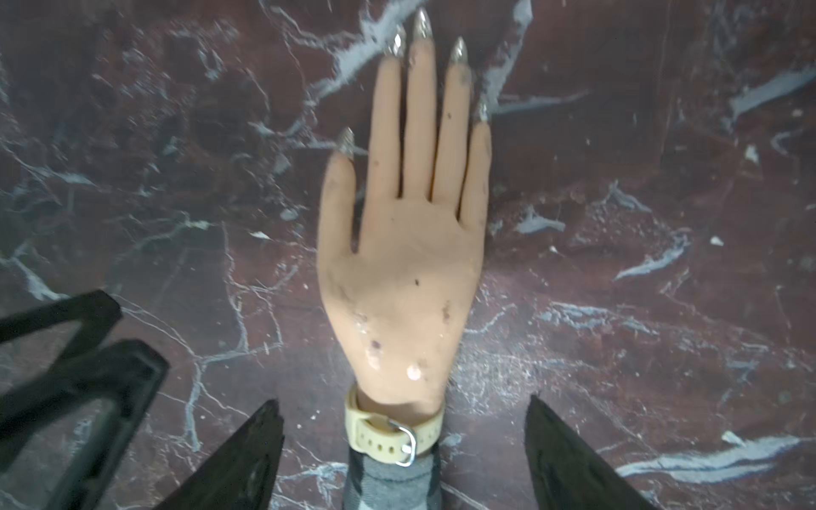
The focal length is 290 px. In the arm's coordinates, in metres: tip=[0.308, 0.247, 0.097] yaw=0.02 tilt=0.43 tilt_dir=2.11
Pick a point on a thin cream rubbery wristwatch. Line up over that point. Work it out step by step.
Thin cream rubbery wristwatch: at (392, 441)
Going straight down, the gripper lands at: (425, 350)
Gap right in the image ≈ -0.014 m
Gap up in the image ≈ -0.040 m
Image right, in the arm's axes = (cos(yaw), sin(yaw)) = (cos(0.02), sin(0.02)) = (1.000, 0.020)
Image up, in the arm's axes = (-sin(yaw), cos(yaw)) = (-0.020, 1.000)
Move = gap right × image right + gap up × image up = -0.014 × (1.000, 0.020) + (-0.040) × (-0.020, 1.000) = (-0.013, -0.040) m
Target = tip + move = (0.308, 0.247) + (-0.013, -0.040) = (0.295, 0.207) m
Distance to move = √((-0.013)² + (-0.040)²) = 0.042 m
Lined up before moving (within 0.02 m)? 0.042 ≥ 0.02, so no
